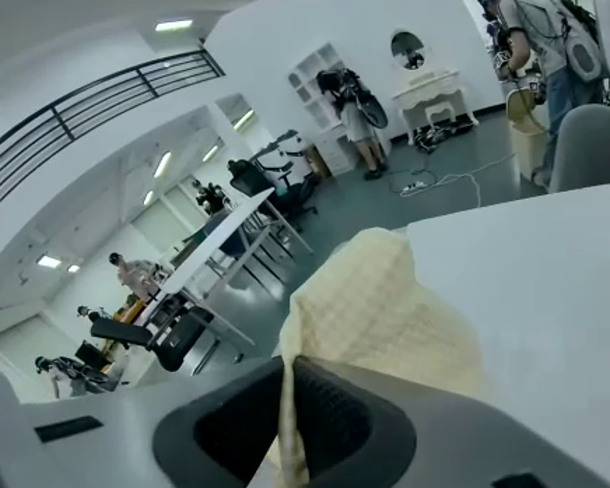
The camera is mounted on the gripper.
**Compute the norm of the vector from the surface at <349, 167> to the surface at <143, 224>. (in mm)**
5508 millimetres

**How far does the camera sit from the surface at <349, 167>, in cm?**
339.6 centimetres

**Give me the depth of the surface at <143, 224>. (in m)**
4.991 metres

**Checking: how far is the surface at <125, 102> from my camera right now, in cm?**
232.9 centimetres

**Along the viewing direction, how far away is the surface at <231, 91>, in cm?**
360.7 centimetres

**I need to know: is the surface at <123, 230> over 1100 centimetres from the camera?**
no

